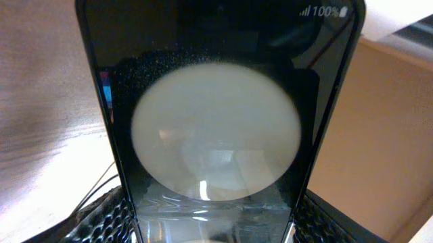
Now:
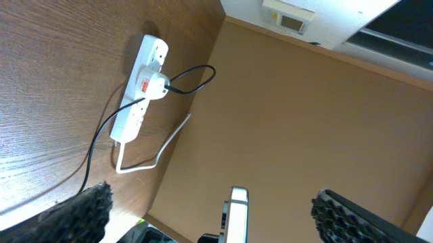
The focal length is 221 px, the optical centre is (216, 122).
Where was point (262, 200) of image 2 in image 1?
hidden
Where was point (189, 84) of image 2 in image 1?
hidden
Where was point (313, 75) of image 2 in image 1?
[354, 66]
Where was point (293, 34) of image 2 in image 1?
hidden
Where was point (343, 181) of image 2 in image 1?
[369, 165]
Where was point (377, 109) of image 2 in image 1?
[413, 103]
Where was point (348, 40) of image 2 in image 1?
[394, 34]
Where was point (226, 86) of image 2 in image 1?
hidden
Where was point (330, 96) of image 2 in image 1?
[368, 86]
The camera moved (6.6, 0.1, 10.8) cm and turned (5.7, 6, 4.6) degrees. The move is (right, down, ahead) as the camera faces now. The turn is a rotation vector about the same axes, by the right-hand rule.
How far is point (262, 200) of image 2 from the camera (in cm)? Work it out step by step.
Match in image 1: hidden, so can't triangulate
Depth by eye ≈ 76.2 cm
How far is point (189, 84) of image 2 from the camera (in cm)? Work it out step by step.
Match in image 1: hidden, so can't triangulate
Depth by eye ≈ 69.6 cm
